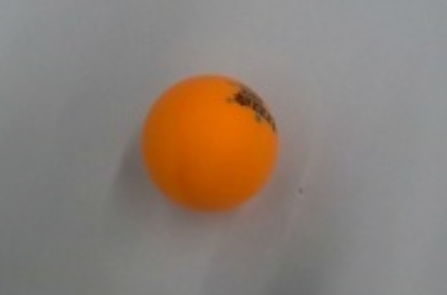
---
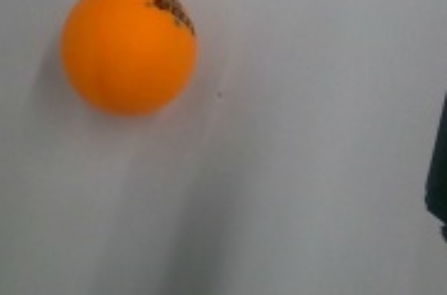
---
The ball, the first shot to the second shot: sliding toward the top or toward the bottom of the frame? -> toward the top
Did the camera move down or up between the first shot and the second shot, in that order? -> down
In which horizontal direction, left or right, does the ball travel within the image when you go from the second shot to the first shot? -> right
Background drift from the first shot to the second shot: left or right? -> left
